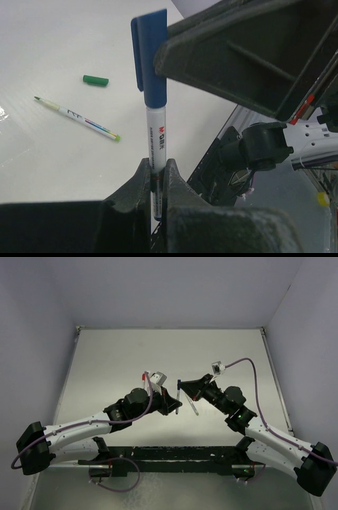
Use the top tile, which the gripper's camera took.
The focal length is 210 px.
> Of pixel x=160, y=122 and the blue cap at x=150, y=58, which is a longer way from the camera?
Of the two, pixel x=160, y=122 and the blue cap at x=150, y=58, the farther is pixel x=160, y=122.
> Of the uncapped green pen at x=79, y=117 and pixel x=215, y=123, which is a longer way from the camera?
Of the two, the uncapped green pen at x=79, y=117 and pixel x=215, y=123, the farther is pixel x=215, y=123.
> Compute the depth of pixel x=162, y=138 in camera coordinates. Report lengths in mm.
From where the picture was taken, pixel x=162, y=138 is about 113 millimeters away.
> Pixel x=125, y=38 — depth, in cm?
Pixel x=125, y=38 lies at roughly 43.2 centimeters from the camera.
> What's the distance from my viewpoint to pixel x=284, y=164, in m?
The camera sees pixel x=284, y=164 at a depth of 0.657 meters.
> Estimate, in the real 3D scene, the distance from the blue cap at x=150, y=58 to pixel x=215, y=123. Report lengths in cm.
The Euclidean distance from the blue cap at x=150, y=58 to pixel x=215, y=123 measures 45.6 centimeters.
